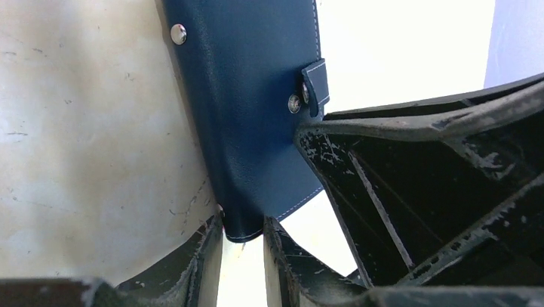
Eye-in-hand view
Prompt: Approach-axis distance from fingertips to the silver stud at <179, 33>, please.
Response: Around 3.3 cm.

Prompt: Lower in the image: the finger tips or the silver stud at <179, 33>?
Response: The finger tips.

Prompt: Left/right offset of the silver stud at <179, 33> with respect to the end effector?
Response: 2.1 cm left.

